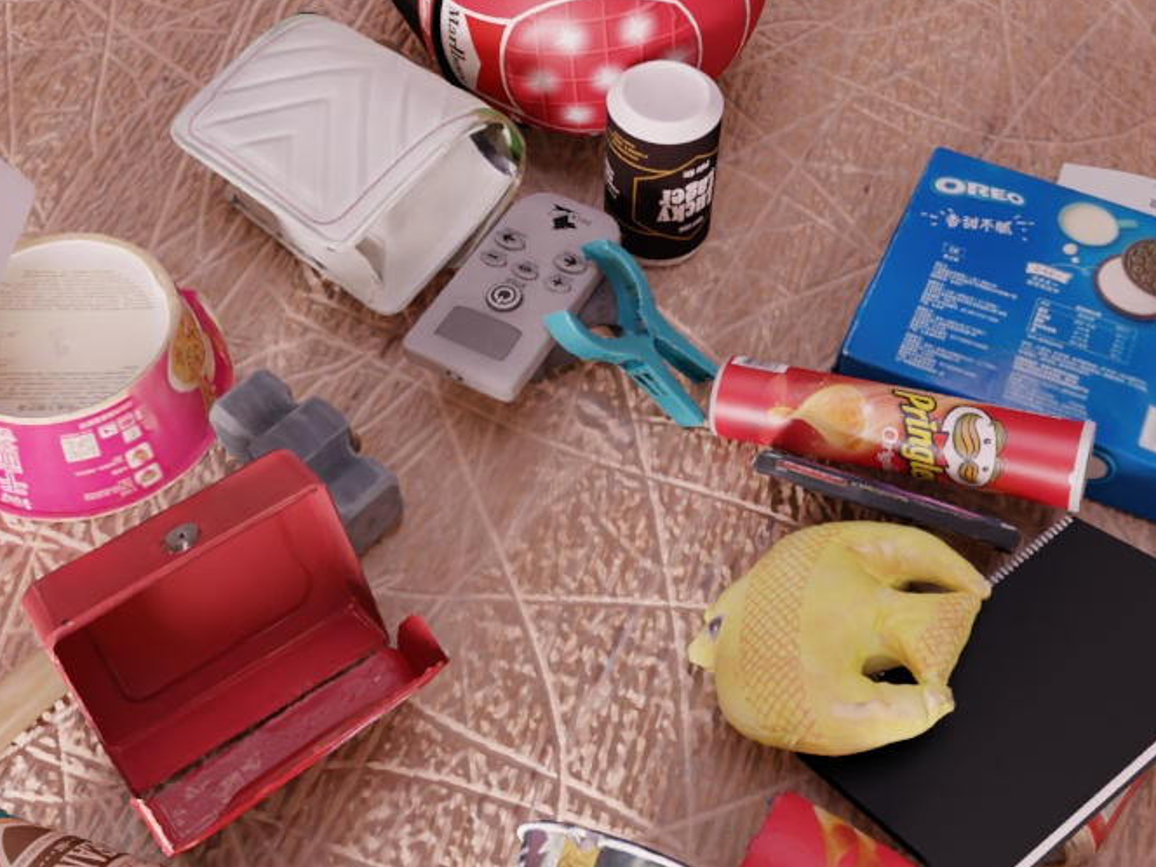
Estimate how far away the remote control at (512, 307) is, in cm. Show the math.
Edges: (592, 206), (453, 380)
Actual size across the line of sight ≈ 13.2 cm
Apparent size = √((592 − 453)² + (380 − 206)²) = 223 px
Focal length ≈ 1600 px
Distance = focal length × actual size / apparent size = 1600 × 13.2 / 223 = 94.7 cm
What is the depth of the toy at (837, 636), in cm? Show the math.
Edges: (692, 638), (969, 638)
Actual size across the line of sight ≈ 14.5 cm
Apparent size = 969 − 692 = 277 px
Distance = focal length × actual size / apparent size = 1600 × 14.5 / 277 = 83.8 cm
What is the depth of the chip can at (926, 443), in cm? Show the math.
Edges: (710, 397), (1087, 467)
Actual size across the line of sight ≈ 22.1 cm
Apparent size = √((1087 − 710)² + (467 − 397)²) = 383 px
Distance = focal length × actual size / apparent size = 1600 × 22.1 / 383 = 92.3 cm
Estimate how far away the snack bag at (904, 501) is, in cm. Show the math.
Edges: (756, 456), (1021, 542)
Actual size across the line of sight ≈ 15.8 cm
Apparent size = √((1021 − 756)² + (542 − 456)²) = 279 px
Distance = focal length × actual size / apparent size = 1600 × 15.8 / 279 = 90.6 cm
